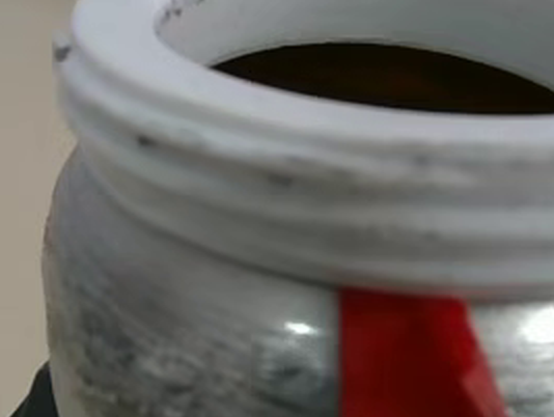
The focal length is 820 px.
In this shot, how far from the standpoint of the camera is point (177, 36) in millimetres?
63

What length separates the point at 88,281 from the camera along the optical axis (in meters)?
0.056

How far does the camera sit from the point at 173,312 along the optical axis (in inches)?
2.09

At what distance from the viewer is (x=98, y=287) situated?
0.056 m

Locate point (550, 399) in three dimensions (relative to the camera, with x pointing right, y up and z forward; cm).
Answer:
(1.8, -1.3, 5.3)

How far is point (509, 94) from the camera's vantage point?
0.070m

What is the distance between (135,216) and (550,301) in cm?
2.8

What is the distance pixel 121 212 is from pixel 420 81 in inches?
1.18

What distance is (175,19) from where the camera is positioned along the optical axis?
0.062 meters

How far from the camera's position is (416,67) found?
0.071 m

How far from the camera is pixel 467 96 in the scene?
71 millimetres

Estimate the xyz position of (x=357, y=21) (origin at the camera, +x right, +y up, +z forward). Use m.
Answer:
(0.007, 0.015, 0.069)

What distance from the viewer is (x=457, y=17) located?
68 mm

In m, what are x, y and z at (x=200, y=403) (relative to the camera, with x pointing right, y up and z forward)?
(-0.005, -0.013, 0.052)

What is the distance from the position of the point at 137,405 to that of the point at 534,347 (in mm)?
26
